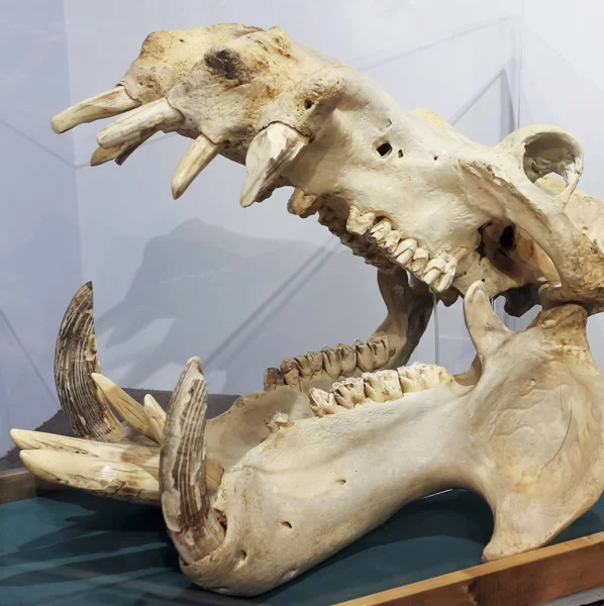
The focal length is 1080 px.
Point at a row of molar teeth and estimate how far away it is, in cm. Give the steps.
Location: (377, 387)
Endpoints: (309, 402), (447, 372)
Size in pixels = √((447 − 309)² + (402 − 372)²) = 141 px
Physical size ≈ 16.4 cm
Distance from the camera = focal length × physical size ÷ size in pixels = 1080 × 16.4 ÷ 141 = 125.6 cm
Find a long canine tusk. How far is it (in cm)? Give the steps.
Location: (188, 469)
Endpoints: (188, 362), (190, 562)
Size in pixels = √((190 − 188)² + (562 − 362)²) = 200 px
Physical size ≈ 20.4 cm
Distance from the camera = focal length × physical size ÷ size in pixels = 1080 × 20.4 ÷ 200 = 110.2 cm
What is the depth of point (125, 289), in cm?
183.0
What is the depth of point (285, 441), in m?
1.233
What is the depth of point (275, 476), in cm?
120.1
